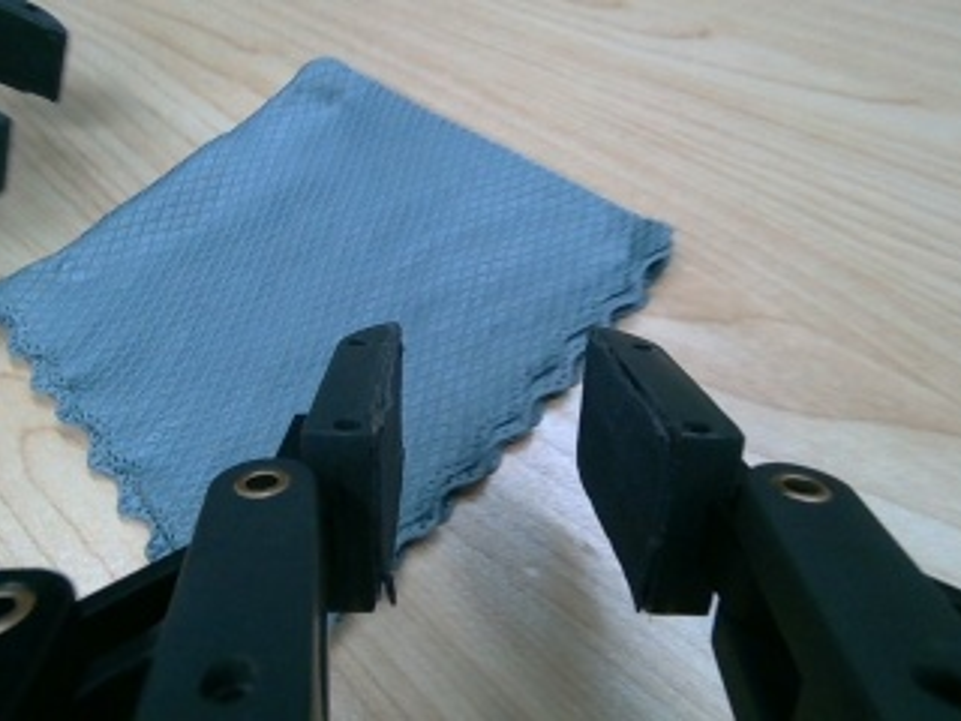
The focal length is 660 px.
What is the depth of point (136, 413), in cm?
14.1
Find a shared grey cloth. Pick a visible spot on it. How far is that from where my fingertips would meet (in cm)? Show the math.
Where the fingertips would meet: at (492, 398), depth ≈ 11.2 cm
Shared grey cloth: at (349, 217), depth ≈ 16.7 cm
Ahead = object depth - fingertip depth = 16.7 - 11.2 = 5.5 cm
Right of the fingertips ≈ -3.2 cm
Down from the fingertips ≈ -4.3 cm
Straight-line distance = √(ahead² + right² + down²) = √(5.5² + (-3.2)² + (-4.3)²) = 7.7 cm
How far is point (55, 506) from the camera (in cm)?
13.3
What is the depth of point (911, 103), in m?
0.18
